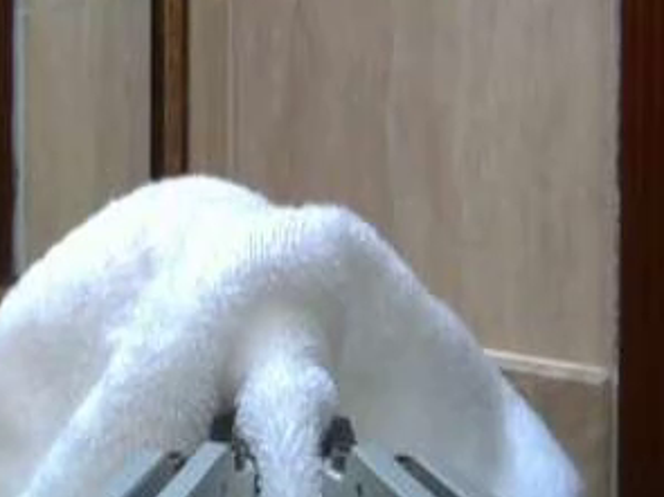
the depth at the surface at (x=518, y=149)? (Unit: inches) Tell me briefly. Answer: Relative to the camera, the surface at (x=518, y=149) sits at a depth of 26.0 in.
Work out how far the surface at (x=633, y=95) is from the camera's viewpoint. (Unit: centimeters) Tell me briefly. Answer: The estimated depth of the surface at (x=633, y=95) from the camera is 59.5 cm.
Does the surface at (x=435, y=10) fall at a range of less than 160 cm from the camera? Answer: Yep.
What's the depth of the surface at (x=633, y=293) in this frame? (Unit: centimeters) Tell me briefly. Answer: The camera is separated from the surface at (x=633, y=293) by 60.2 cm.
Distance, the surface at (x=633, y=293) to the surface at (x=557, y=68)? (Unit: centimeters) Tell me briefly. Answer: The 3D distance between the surface at (x=633, y=293) and the surface at (x=557, y=68) comes to 15.2 cm.
